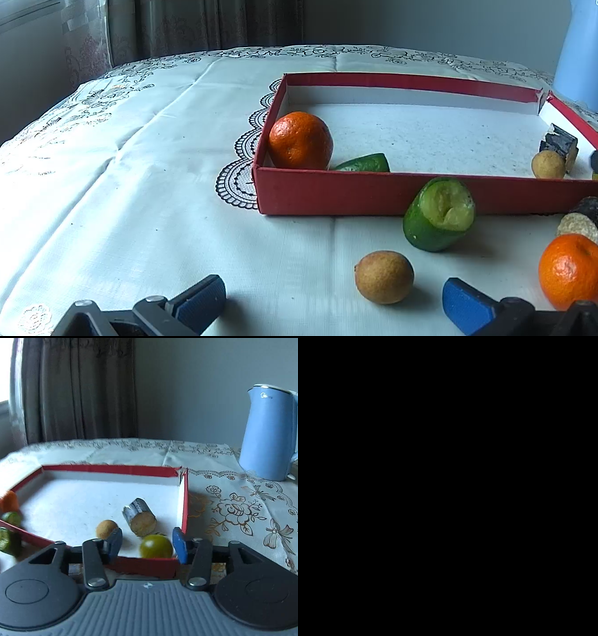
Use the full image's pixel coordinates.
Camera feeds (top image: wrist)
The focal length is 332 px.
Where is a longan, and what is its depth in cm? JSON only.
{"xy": [383, 277], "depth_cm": 13.9}
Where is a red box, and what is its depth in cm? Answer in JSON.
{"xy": [344, 193], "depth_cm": 18.6}
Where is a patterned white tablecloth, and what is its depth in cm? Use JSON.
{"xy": [123, 193], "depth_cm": 21.1}
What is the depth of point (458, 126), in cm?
30.4
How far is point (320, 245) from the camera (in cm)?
18.2
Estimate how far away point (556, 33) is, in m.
0.889
